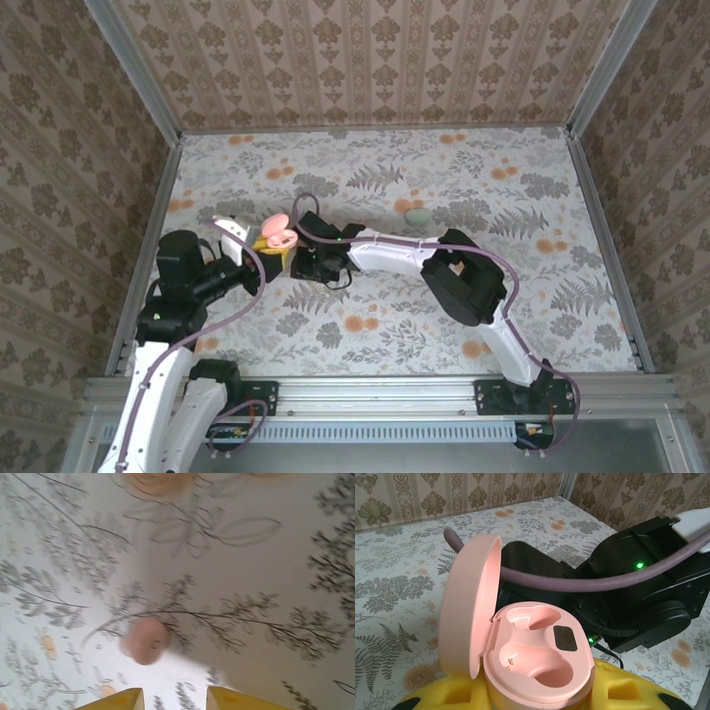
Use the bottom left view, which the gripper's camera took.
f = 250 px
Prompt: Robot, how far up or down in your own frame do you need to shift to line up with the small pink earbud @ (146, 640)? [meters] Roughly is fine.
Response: up by 0.01 metres

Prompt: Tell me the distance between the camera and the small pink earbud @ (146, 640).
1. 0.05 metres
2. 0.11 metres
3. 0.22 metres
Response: 2. 0.11 metres

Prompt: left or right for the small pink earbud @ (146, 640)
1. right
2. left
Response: 2. left

